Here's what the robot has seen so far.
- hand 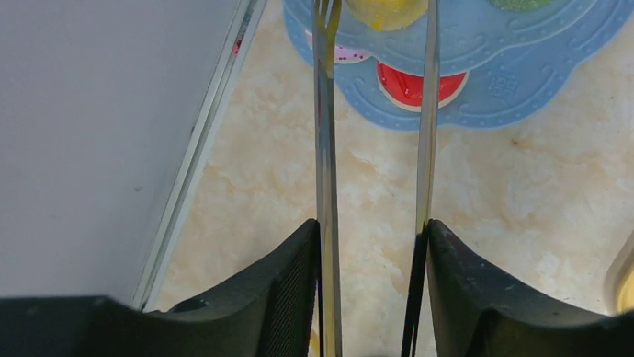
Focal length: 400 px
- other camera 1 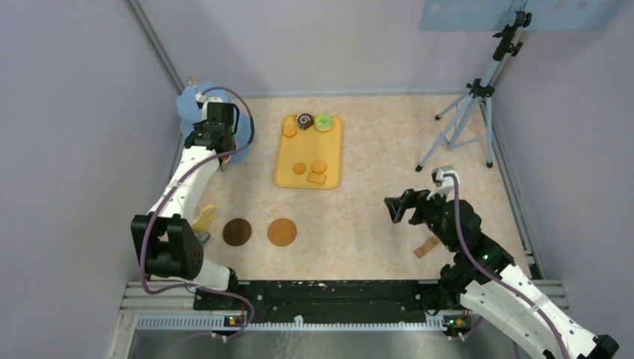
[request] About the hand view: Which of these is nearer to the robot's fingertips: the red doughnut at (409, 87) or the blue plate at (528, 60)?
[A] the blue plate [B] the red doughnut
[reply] [B]
